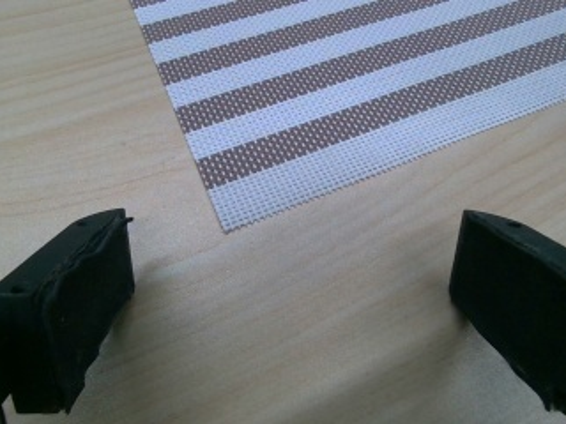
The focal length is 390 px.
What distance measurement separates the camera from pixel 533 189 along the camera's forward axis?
0.395 ft

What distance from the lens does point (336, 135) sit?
12.6 cm

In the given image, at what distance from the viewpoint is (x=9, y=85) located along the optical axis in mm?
129

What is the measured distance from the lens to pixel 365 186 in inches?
4.63

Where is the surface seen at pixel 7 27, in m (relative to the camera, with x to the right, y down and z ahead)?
(-0.107, -0.072, 0.142)

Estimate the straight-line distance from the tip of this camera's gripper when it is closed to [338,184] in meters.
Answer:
0.021

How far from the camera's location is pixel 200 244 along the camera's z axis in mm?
106

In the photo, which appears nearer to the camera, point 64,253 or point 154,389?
point 64,253

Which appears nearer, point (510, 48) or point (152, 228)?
point (152, 228)

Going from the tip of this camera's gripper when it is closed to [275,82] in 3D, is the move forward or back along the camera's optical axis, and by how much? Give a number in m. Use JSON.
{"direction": "forward", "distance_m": 0.021}

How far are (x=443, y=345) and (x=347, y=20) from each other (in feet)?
0.402

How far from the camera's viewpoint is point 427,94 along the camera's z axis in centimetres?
13.6

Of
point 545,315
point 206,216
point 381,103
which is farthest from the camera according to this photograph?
point 381,103

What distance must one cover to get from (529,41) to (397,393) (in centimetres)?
14.0

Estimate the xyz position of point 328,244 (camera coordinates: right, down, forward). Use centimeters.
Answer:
(1.2, 0.9, 10.8)

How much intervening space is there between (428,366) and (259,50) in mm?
117

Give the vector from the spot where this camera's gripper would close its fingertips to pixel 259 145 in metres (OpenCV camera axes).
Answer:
(-0.010, -0.029, 0.008)

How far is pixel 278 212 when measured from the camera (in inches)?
4.39

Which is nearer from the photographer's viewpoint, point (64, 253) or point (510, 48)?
point (64, 253)

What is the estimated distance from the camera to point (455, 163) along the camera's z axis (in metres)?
0.123

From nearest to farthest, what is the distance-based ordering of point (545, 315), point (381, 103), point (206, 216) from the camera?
point (545, 315) → point (206, 216) → point (381, 103)

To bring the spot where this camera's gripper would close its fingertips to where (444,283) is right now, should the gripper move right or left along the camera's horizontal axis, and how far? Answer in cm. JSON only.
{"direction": "right", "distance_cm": 4.1}

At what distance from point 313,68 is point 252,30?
3.0 centimetres

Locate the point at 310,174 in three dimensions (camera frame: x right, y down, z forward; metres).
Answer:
(0.008, -0.012, 0.118)

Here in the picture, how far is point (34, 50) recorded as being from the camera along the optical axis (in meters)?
0.137

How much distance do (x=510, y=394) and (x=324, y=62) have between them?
4.54 inches

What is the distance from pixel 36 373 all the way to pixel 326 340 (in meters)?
0.063
